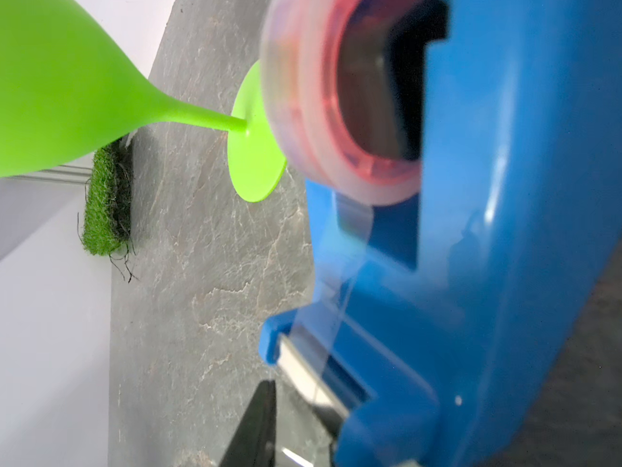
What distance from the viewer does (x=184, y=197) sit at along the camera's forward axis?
0.941 feet

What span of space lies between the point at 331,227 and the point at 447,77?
0.041 meters

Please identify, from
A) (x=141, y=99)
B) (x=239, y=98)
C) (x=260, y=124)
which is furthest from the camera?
(x=239, y=98)

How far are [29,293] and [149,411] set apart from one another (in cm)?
50.5

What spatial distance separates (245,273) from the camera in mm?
186

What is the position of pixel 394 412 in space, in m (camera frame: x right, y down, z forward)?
(0.015, 0.030, 0.059)

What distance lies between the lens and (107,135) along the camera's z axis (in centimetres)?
12.4

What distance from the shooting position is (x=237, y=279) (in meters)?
0.195

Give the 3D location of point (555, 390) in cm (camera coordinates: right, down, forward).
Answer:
(5.1, 3.0, 7.1)

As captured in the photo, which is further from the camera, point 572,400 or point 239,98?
point 239,98

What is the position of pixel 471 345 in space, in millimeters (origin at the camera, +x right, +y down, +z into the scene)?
(26, 17, 55)

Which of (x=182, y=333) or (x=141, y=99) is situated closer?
(x=141, y=99)

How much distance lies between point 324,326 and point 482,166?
4.7cm

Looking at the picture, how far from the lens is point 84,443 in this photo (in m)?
0.652

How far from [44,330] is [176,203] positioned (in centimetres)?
58.8

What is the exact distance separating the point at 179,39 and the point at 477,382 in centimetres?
37.0

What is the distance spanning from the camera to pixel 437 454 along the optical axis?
6.5 cm

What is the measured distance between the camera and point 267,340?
0.078 m

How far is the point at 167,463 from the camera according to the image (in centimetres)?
29.9

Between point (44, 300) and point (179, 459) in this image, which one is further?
point (44, 300)

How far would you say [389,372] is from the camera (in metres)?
0.065

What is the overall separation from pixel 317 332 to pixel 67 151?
0.113 meters

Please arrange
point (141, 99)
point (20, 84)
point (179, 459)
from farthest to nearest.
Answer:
point (179, 459)
point (141, 99)
point (20, 84)
